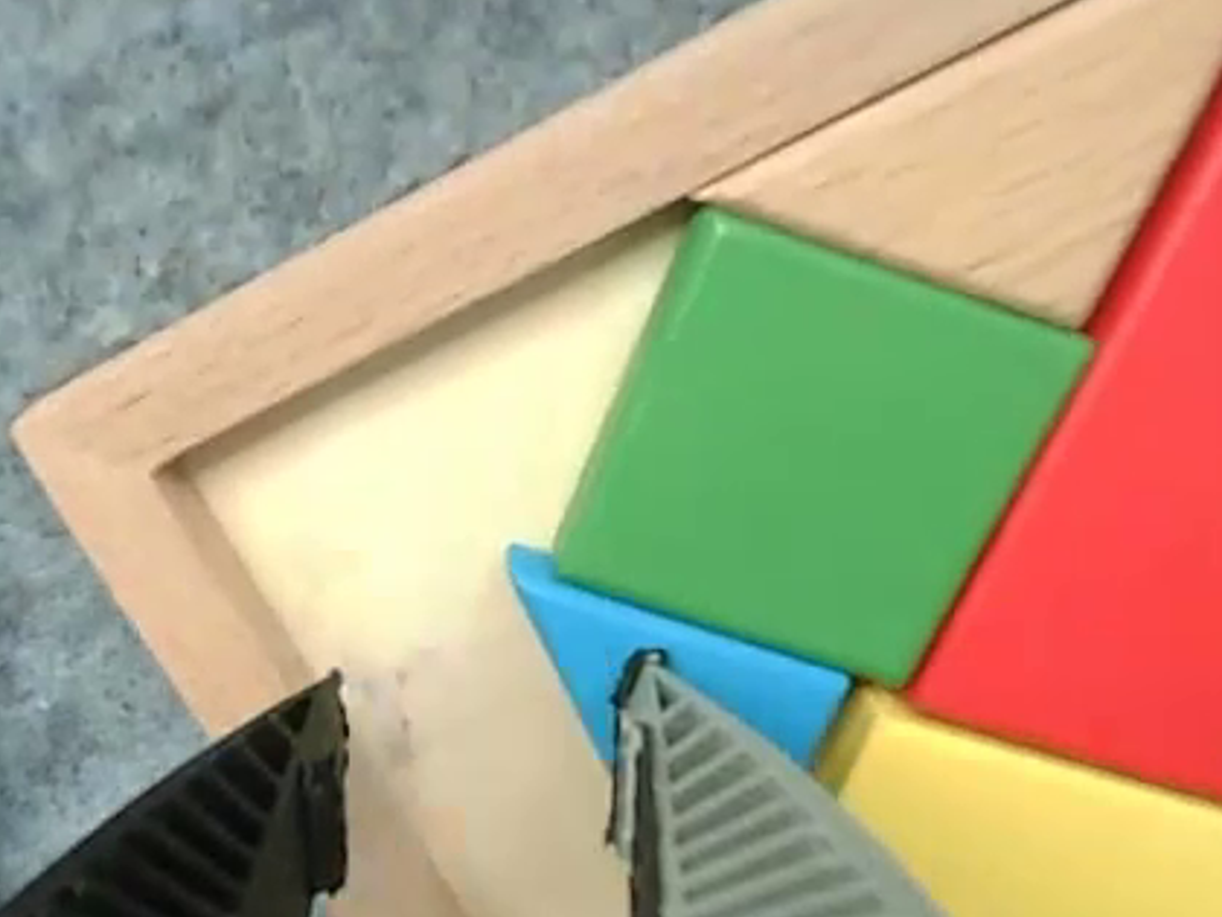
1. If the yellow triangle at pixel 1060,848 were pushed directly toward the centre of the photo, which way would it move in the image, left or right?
left
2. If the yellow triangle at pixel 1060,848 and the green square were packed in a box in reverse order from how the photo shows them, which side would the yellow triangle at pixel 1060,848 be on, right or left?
left
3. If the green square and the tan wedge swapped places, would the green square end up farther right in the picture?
yes
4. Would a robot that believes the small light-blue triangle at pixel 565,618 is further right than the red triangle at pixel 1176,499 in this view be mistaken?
yes
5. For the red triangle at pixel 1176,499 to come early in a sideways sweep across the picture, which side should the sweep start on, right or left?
right
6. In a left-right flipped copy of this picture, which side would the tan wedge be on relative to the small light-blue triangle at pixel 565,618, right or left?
left
